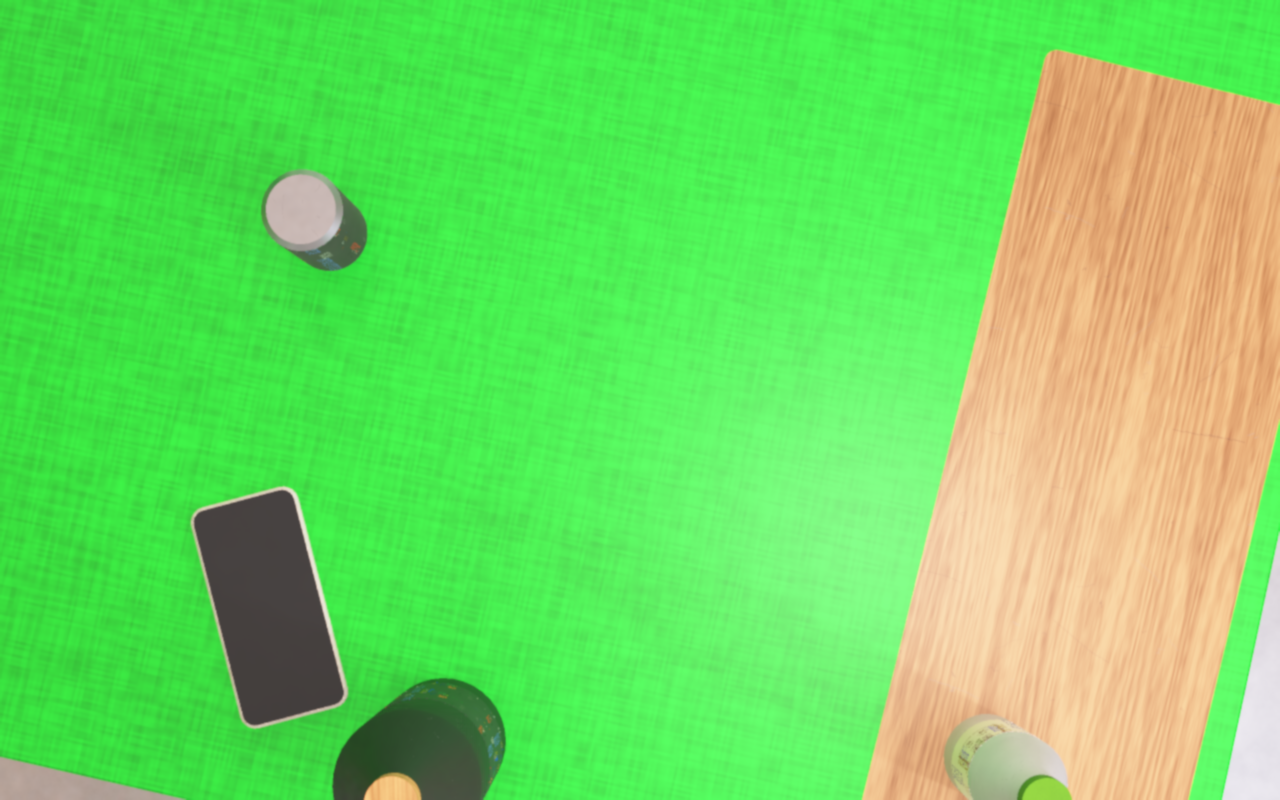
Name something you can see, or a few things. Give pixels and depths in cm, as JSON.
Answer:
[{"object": "can", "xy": [314, 220], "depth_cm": 140.9}]

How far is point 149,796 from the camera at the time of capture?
2425mm

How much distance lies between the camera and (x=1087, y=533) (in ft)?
5.026

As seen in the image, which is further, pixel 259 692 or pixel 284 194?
pixel 259 692

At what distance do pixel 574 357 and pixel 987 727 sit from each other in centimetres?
38.1

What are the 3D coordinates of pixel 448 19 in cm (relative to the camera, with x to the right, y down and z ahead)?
(-13.5, -26.9, 155.0)

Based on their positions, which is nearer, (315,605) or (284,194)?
(284,194)

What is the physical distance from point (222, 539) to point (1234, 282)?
28.79 inches

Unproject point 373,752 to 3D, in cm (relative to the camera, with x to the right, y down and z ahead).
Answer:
(-15.4, 20.4, 126.5)

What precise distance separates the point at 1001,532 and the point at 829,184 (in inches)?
10.72

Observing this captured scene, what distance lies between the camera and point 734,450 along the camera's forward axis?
1.536 m

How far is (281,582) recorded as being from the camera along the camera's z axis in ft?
5.001

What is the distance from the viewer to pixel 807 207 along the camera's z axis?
1543 mm

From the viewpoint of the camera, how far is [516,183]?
154.4cm

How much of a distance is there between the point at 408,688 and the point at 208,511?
18.6 centimetres

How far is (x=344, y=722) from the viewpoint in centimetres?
152.8

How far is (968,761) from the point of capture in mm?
1419
